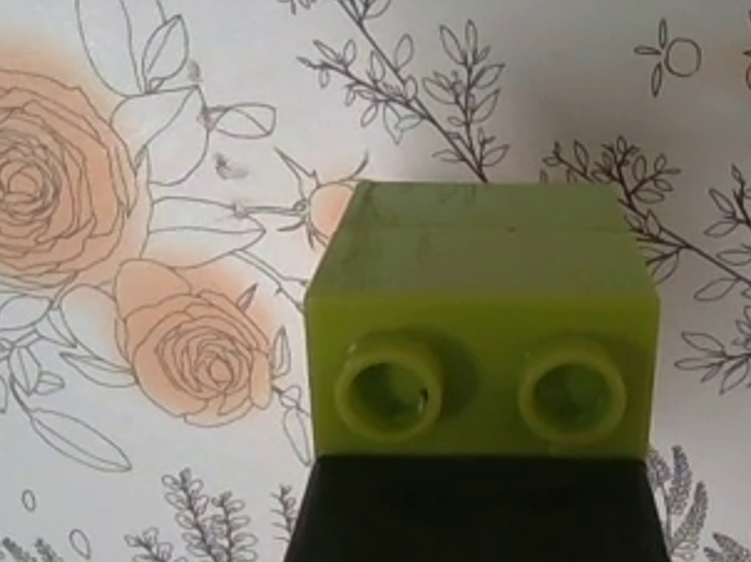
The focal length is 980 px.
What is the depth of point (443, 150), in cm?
15.8
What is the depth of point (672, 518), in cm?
18.5
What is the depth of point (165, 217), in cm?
16.3
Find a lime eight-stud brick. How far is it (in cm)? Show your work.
Location: (481, 314)
Edge pixels: (307, 320), (657, 320)
Apparent size = 657 - 307 = 350 px
Real size ≈ 3.2 cm
Depth = focal length × real size / apparent size = 980 × 3.2 / 350 = 9.0 cm
